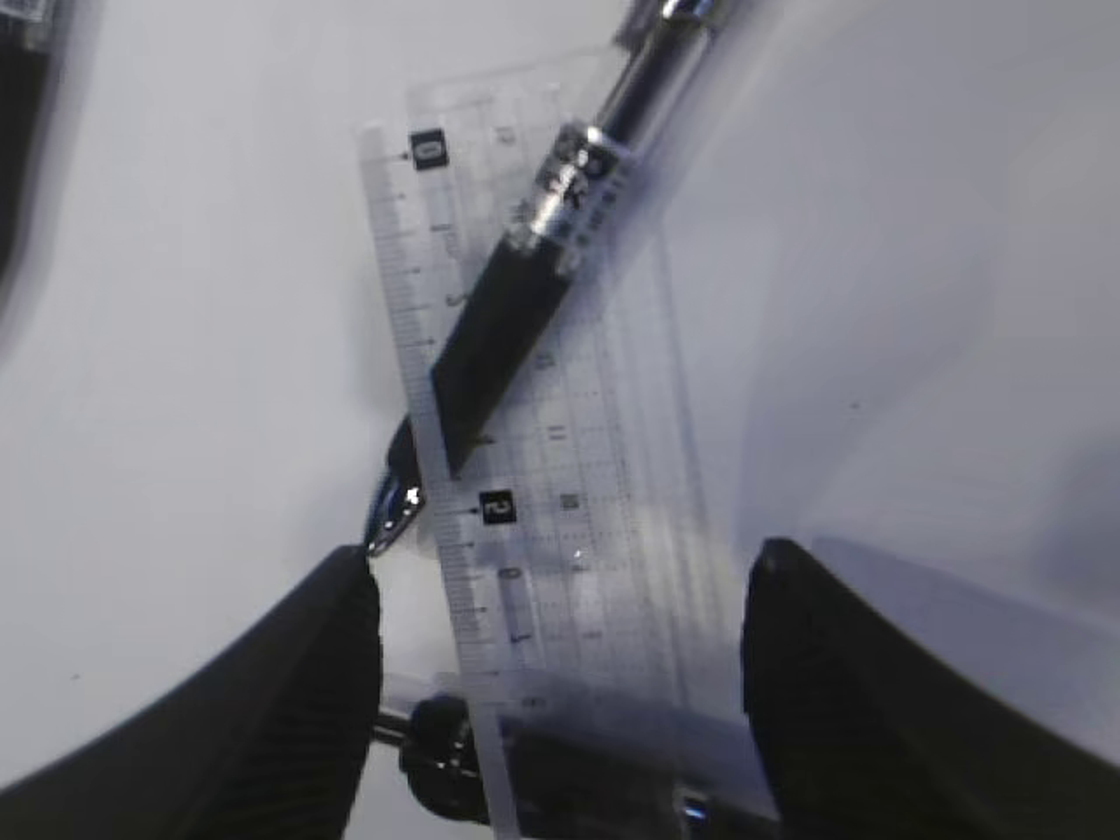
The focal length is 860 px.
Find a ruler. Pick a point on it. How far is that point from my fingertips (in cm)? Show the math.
Where the fingertips would meet: at (555, 566), depth ≈ 12.1 cm
Ruler: at (588, 622), depth ≈ 12.9 cm
Ahead = object depth − fingertip depth = 12.9 − 12.1 = 0.8 cm
Right of the fingertips ≈ 0.5 cm
Down from the fingertips ≈ 1.0 cm
Total distance = √(ahead² + right² + down²) = √(0.8² + 0.5² + 1.0²) = 1.4 cm
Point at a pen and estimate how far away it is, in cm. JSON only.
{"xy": [534, 263], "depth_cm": 11.7}
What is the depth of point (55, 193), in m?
0.142
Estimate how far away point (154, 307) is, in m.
0.142
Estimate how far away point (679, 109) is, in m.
0.119
